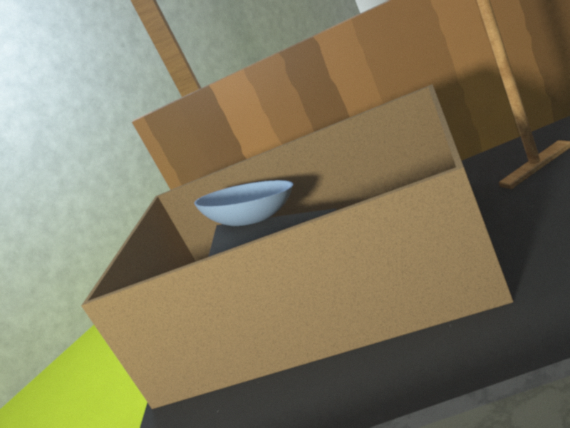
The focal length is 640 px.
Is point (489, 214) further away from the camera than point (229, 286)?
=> yep
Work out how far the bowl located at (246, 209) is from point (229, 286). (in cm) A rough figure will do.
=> approximately 18 centimetres
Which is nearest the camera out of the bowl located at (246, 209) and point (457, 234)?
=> point (457, 234)
